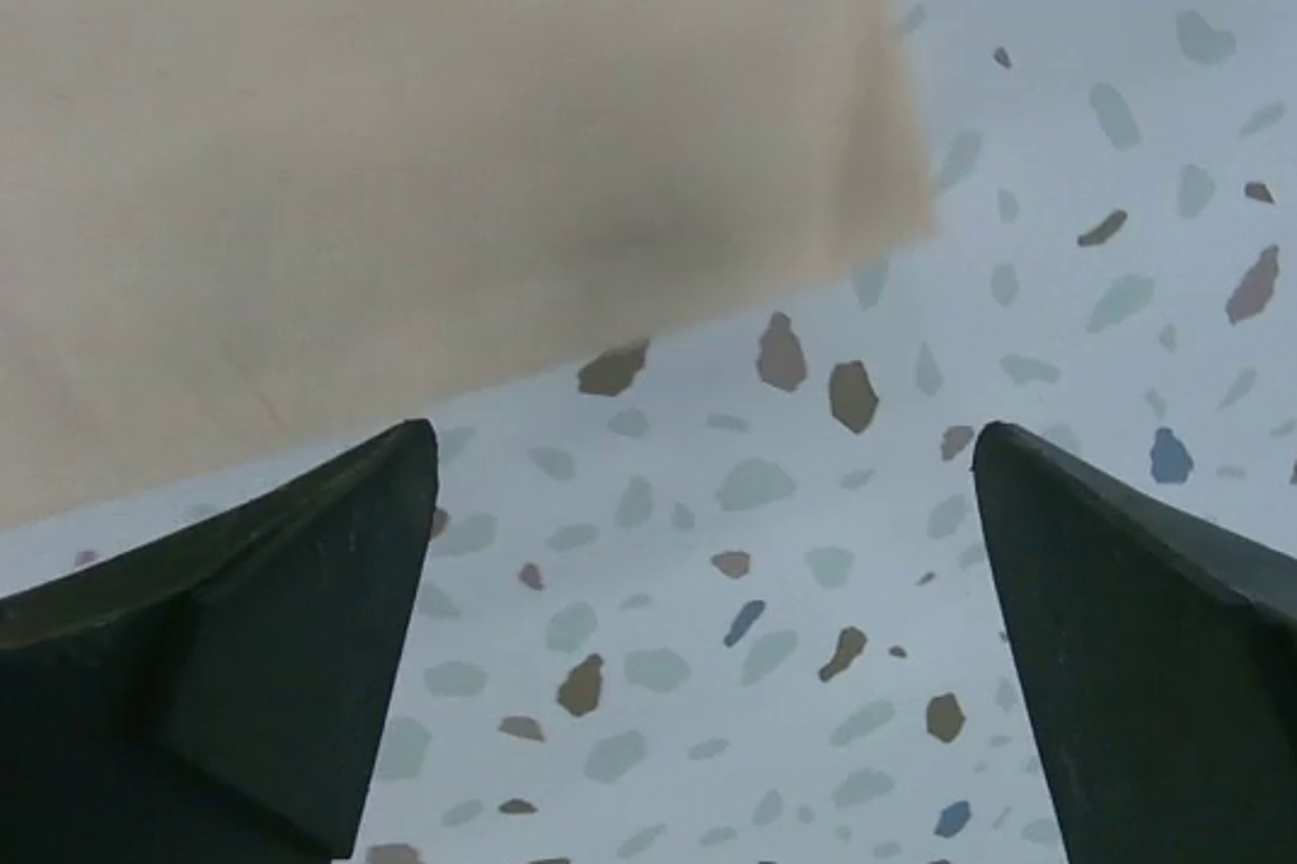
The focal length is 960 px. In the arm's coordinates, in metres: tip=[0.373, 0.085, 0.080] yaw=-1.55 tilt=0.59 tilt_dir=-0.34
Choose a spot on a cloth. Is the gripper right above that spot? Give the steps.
Cloth: pixel (373, 78)
Going straight down, the gripper lands at: (634, 313)
Error right in the image ~ -0.051 m
Error up in the image ~ 0.053 m
Image right, in the arm's axes = (cos(yaw), sin(yaw)) = (cos(-1.55), sin(-1.55)) = (0.021, -1.000)
Image up, in the arm's axes = (-sin(yaw), cos(yaw)) = (1.000, 0.021)
Move = error right * image right + error up * image up = -0.051 * (0.021, -1.000) + 0.053 * (1.000, 0.021) = (0.052, 0.052) m
New position = tip + move = (0.373, 0.085) + (0.052, 0.052) = (0.425, 0.137) m
Length of the move = sqrt(0.052**2 + 0.052**2) = 0.074 m
Lined up (within 0.02 m)? 0.074 >= 0.02, so no
